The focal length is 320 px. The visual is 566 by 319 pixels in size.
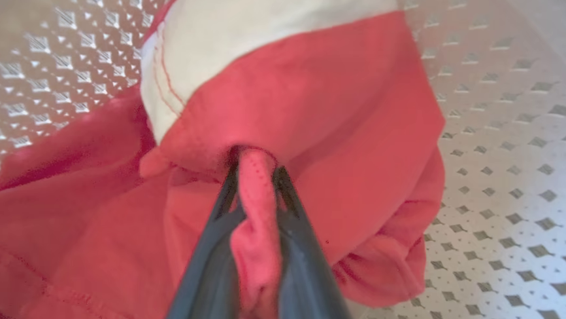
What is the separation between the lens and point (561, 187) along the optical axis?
0.462 feet

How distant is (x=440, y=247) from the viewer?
19.4cm

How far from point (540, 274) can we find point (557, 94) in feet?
0.26

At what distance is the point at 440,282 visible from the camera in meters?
0.19

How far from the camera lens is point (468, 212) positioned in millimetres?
184

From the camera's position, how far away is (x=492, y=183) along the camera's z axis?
16.9cm

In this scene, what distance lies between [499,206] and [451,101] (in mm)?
59

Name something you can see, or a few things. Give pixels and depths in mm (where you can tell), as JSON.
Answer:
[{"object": "basket", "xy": [512, 213], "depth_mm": 164}, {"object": "red clothing", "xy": [309, 95]}]

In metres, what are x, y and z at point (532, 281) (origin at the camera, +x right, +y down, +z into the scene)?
(0.112, 0.055, 0.149)

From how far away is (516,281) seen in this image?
156mm

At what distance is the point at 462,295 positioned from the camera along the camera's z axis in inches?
6.85

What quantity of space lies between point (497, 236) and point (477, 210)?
0.62 inches

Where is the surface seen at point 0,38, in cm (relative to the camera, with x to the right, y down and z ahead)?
(-20.4, -8.6, 20.6)

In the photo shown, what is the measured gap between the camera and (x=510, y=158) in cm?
15.6
